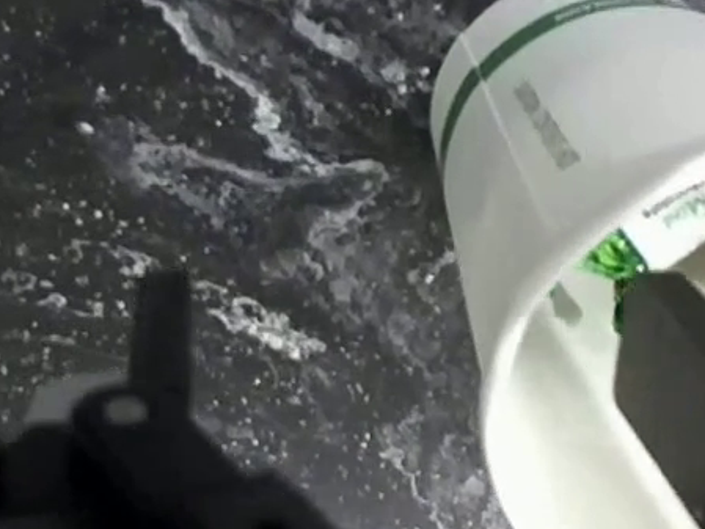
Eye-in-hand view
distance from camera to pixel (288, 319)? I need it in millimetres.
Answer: About 281 mm.
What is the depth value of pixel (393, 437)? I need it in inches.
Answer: About 12.0 in.
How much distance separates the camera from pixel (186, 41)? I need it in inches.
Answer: About 9.5 in.
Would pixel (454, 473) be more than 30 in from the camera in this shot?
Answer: No.
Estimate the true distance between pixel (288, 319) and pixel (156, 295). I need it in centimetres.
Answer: About 12.7 cm.
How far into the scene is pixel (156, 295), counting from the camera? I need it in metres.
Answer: About 0.154 m.
